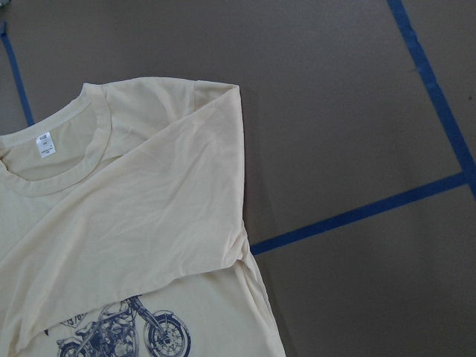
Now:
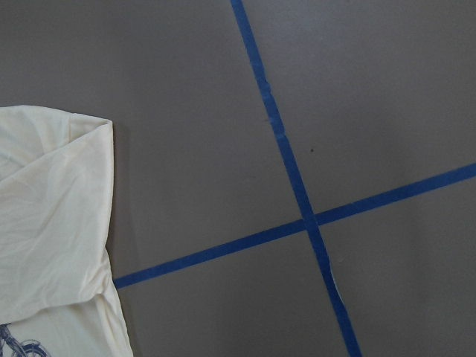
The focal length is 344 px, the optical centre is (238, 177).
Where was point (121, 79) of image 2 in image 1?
[246, 41]
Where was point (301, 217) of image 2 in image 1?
[461, 170]
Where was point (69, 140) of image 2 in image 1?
[195, 108]
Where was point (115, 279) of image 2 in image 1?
[251, 245]
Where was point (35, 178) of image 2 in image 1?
[160, 150]
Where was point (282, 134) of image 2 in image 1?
[434, 84]
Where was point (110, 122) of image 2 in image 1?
[236, 87]
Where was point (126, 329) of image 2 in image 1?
[267, 294]
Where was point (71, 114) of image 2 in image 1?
[195, 81]
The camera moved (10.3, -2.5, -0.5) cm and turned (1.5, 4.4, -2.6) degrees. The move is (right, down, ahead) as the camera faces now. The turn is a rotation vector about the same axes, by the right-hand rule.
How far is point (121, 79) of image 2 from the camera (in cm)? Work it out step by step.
Same point in image 1: (246, 41)
Lens distortion: small
With the camera's turn undone = (246, 41) rotated by (-1.5, -4.4, 2.6) degrees = (226, 51)
Parallax in x = 226 - 121 = 105 px
Pixels from centre = 226 - 238 = -12 px
Depth = (focal length × move right - pixels from centre × move ahead) / parallax = (344 × 10.3 - (-12) × (-0.5)) / 105 = (3543.2 - 6) / 105 = 3537.2 / 105 = 33.7 cm
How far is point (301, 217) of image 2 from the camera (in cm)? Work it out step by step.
Same point in image 1: (461, 170)
Lens distortion: small
With the camera's turn undone = (461, 170) rotated by (-1.5, -4.4, 2.6) degrees = (425, 188)
Parallax in x = 425 - 301 = 124 px
Pixels from centre = 425 - 238 = 187 px
Depth = (focal length × move right - pixels from centre × move ahead) / parallax = (344 × 10.3 - 187 × (-0.5)) / 124 = (3543.2 - (-93.5)) / 124 = 3636.7 / 124 = 29.3 cm
